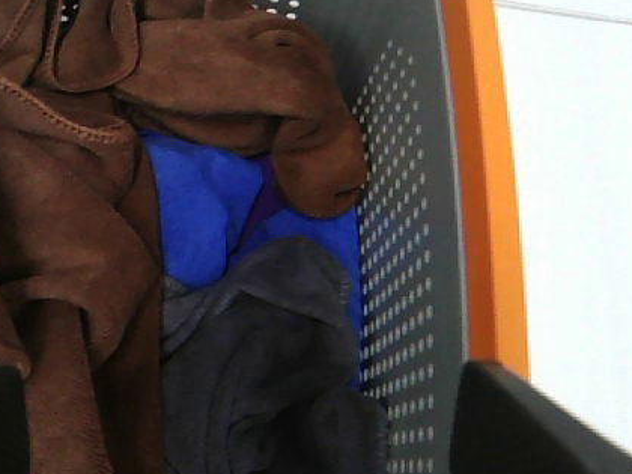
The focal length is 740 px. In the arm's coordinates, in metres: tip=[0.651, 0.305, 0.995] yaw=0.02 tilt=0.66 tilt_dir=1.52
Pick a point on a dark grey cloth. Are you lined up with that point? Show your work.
Dark grey cloth: pixel (265, 450)
Going straight down, the gripper lands at: (199, 436)
Gap right in the picture ≈ 0.026 m
Gap up in the picture ≈ -0.006 m
Picture right, in the arm's axes = (cos(yaw), sin(yaw)) = (cos(0.02), sin(0.02)) = (1.000, 0.020)
Picture up, in the arm's axes = (-sin(yaw), cos(yaw)) = (-0.020, 1.000)
Move = gap right * picture right + gap up * picture up = 0.026 * (1.000, 0.020) + (-0.006) * (-0.020, 1.000) = (0.026, -0.005) m
Goal = tip + move = (0.651, 0.305) + (0.026, -0.005) = (0.677, 0.300) m
Length of the move = sqrt(0.026^2 + (-0.005)^2) = 0.026 m
Lined up (within 0.02 m)? 0.026 >= 0.02, so no
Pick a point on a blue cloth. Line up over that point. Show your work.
Blue cloth: pixel (196, 203)
Going straight down, the gripper lands at: (199, 436)
Gap right in the picture ≈ -0.004 m
Gap up in the picture ≈ 0.102 m
Picture right, in the arm's axes = (cos(yaw), sin(yaw)) = (cos(0.02), sin(0.02)) = (1.000, 0.020)
Picture up, in the arm's axes = (-sin(yaw), cos(yaw)) = (-0.020, 1.000)
Move = gap right * picture right + gap up * picture up = -0.004 * (1.000, 0.020) + 0.102 * (-0.020, 1.000) = (-0.006, 0.102) m
Goal = tip + move = (0.651, 0.305) + (-0.006, 0.102) = (0.645, 0.407) m
Length of the move = sqrt((-0.006)^2 + 0.102^2) = 0.102 m
Lined up before moving (within 0.02 m)? 0.102 >= 0.02, so no
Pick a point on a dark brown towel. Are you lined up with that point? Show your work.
Dark brown towel: pixel (32, 166)
Going straight down, the gripper lands at: (199, 436)
Gap right in the picture ≈ -0.068 m
Gap up in the picture ≈ 0.098 m
Picture right, in the arm's axes = (cos(yaw), sin(yaw)) = (cos(0.02), sin(0.02)) = (1.000, 0.020)
Picture up, in the arm's axes = (-sin(yaw), cos(yaw)) = (-0.020, 1.000)
Move = gap right * picture right + gap up * picture up = -0.068 * (1.000, 0.020) + 0.098 * (-0.020, 1.000) = (-0.070, 0.097) m
Goal = tip + move = (0.651, 0.305) + (-0.070, 0.097) = (0.581, 0.402) m
Length of the move = sqrt((-0.070)^2 + 0.097^2) = 0.120 m
Lined up (within 0.02 m)? 0.120 >= 0.02, so no
